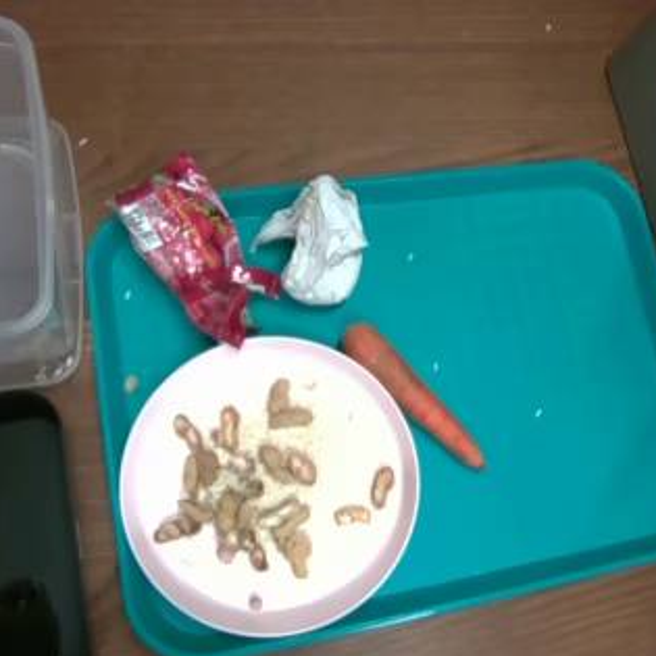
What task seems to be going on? Clearing a food tray
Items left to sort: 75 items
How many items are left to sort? There are 75 items left to sort.
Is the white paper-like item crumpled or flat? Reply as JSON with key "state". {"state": "crumpled"}
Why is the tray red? The tray isn't red; it's teal.
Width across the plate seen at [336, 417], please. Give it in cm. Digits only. 18.7
